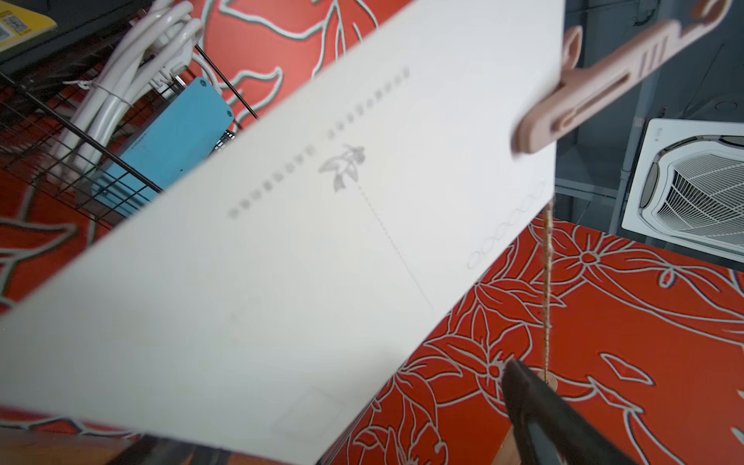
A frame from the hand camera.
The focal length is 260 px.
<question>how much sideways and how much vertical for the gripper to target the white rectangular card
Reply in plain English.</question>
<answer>Move the gripper 1.9 centimetres to the left and 5.2 centimetres up.</answer>
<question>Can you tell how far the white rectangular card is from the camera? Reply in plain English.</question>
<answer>6.2 centimetres from the camera.</answer>
